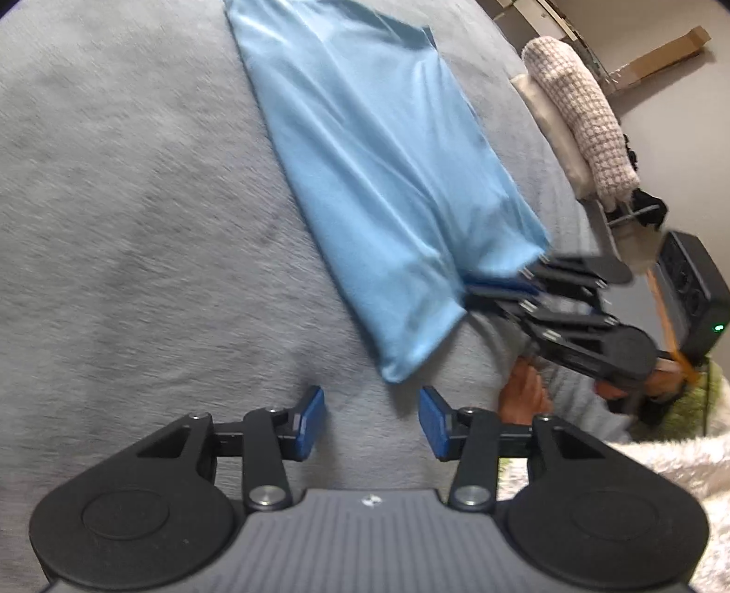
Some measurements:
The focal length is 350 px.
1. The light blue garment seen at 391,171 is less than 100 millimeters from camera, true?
no
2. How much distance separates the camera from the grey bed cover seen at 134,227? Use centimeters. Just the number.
13
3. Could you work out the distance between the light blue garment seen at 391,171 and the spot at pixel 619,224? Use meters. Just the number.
1.38
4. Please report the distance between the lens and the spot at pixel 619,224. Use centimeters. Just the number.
110
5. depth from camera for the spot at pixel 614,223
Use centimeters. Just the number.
110
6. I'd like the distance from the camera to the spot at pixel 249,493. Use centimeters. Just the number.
6
